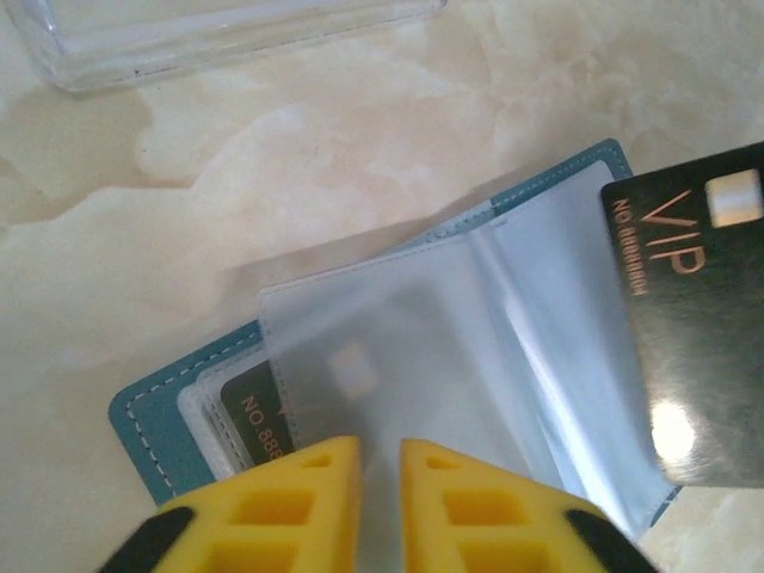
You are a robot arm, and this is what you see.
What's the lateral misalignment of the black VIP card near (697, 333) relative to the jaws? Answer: About 3.1 inches to the right, I think.
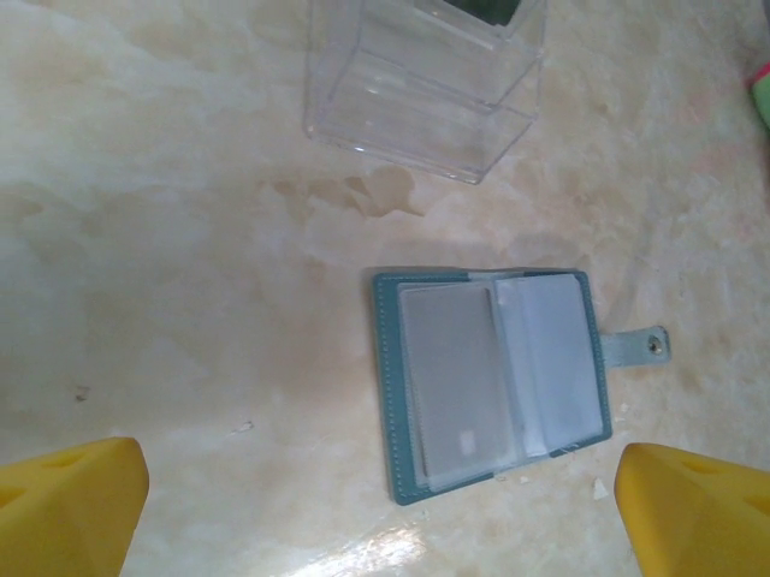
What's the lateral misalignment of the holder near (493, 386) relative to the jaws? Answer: About 2.3 inches to the right, I think.
